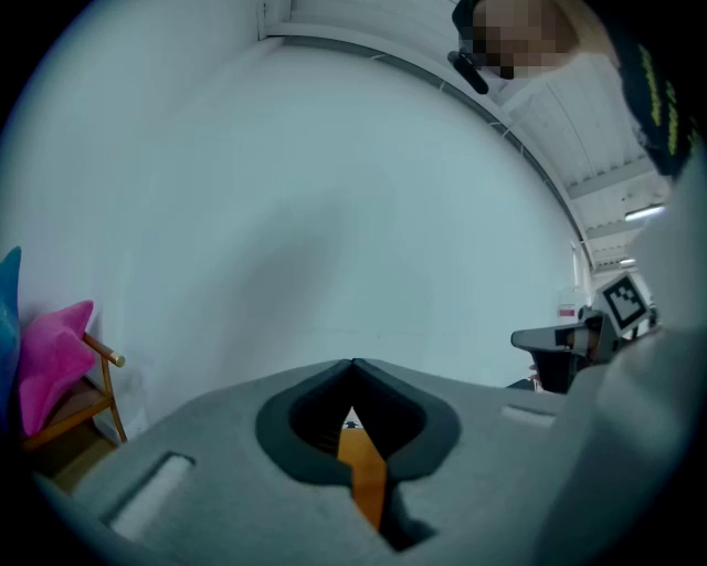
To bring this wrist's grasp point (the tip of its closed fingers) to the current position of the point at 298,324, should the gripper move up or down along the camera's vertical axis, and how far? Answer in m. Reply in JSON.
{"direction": "down", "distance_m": 0.063}

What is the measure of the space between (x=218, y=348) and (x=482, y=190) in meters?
1.289

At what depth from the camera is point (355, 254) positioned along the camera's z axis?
1.593 feet

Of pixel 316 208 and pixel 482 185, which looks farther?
pixel 482 185

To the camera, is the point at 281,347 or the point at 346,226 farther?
the point at 346,226

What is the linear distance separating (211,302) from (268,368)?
240mm

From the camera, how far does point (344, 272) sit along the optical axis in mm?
472

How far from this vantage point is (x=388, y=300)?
19.66 inches

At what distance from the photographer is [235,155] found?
411 millimetres

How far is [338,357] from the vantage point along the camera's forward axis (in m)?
0.447

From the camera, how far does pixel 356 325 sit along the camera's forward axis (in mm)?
469

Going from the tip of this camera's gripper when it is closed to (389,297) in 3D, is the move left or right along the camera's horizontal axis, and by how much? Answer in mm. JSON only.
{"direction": "right", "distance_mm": 101}

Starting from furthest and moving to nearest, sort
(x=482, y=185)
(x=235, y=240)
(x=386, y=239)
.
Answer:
(x=482, y=185) → (x=386, y=239) → (x=235, y=240)

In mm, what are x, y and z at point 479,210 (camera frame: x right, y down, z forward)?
(615, -344, 665)

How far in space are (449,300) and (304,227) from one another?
54.9 cm

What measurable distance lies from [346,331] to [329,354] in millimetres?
80

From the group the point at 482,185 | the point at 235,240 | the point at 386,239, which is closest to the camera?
the point at 235,240

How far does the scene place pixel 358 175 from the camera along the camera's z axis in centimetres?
51.4

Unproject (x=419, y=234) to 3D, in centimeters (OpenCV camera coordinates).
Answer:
(22.9, -16.2, 55.1)

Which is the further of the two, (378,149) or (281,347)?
(378,149)

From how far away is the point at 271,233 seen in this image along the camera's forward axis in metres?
0.429

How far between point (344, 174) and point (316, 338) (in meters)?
0.524

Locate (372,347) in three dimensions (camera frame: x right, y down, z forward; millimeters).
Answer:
(57, 198, 475)

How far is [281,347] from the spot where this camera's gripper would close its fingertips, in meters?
0.385

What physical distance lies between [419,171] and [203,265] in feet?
2.703

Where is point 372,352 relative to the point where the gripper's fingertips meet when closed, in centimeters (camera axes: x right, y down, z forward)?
(4.9, 15.8, 36.4)

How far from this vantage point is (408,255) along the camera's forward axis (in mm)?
531
